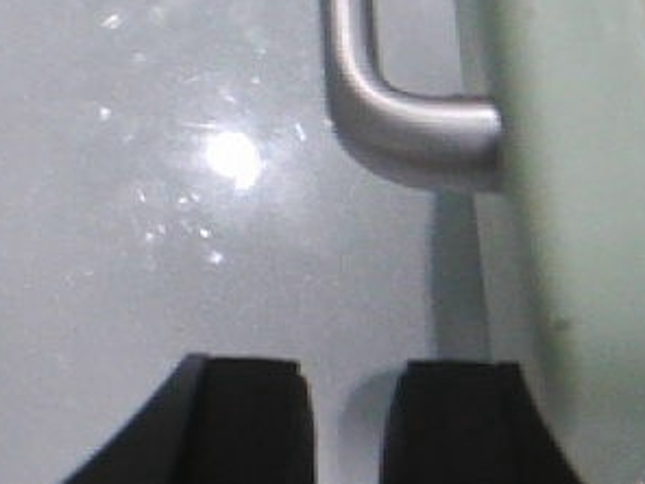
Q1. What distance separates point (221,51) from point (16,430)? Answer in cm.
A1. approx. 19.5 centimetres

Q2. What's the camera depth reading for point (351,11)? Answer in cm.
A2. approx. 24.7 centimetres

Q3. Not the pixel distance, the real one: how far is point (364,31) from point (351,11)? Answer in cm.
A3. approx. 0.6 centimetres

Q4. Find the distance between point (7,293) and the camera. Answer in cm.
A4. approx. 45.3 centimetres

